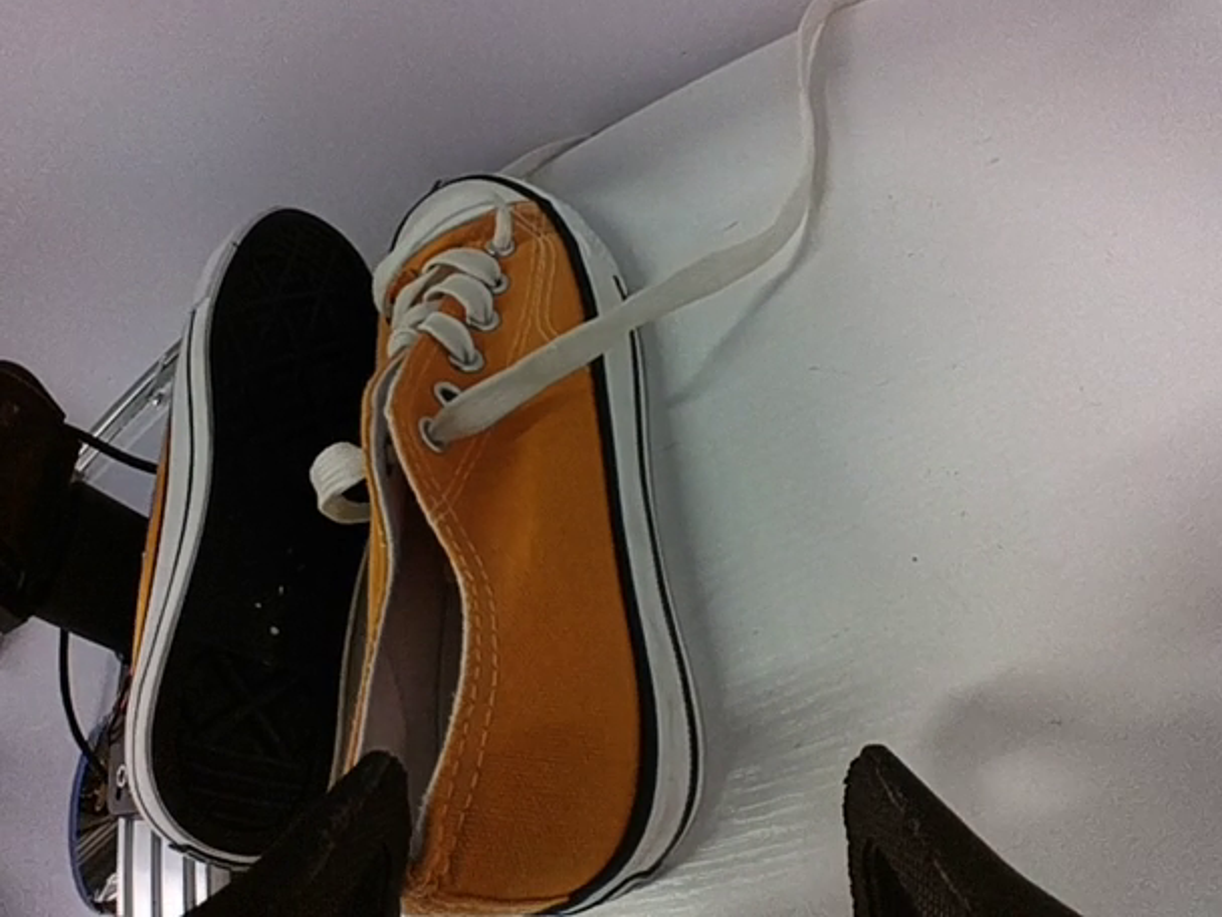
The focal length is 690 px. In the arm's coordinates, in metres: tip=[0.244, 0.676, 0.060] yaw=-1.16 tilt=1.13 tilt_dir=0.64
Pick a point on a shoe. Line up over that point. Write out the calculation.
Shoe: pixel (248, 574)
Where the gripper would land: (754, 804)
Offset right in the picture ≈ -0.136 m
Offset up in the picture ≈ 0.061 m
Picture right, in the arm's axes = (cos(yaw), sin(yaw)) = (cos(-1.16), sin(-1.16)) = (0.399, -0.917)
Picture up, in the arm's axes = (-sin(yaw), cos(yaw)) = (0.917, 0.399)
Move = offset right × picture right + offset up × picture up = -0.136 × (0.399, -0.917) + 0.061 × (0.917, 0.399) = (0.002, 0.149) m
Target = tip + move = (0.244, 0.676) + (0.002, 0.149) = (0.246, 0.825) m
Distance to move = √(0.002² + 0.149²) = 0.149 m
Lined up to begin with (within 0.02 m)? 0.149 ≥ 0.02, so no
